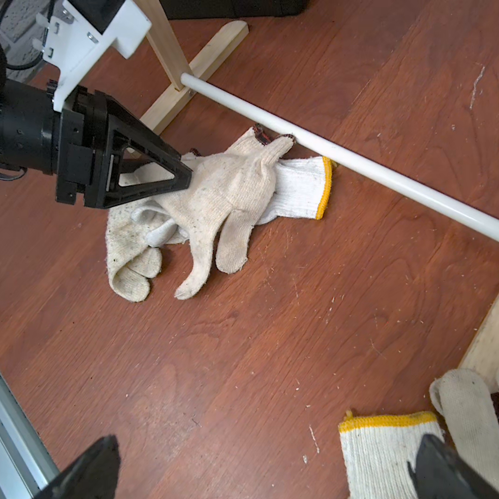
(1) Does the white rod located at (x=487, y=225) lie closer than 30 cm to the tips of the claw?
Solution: yes
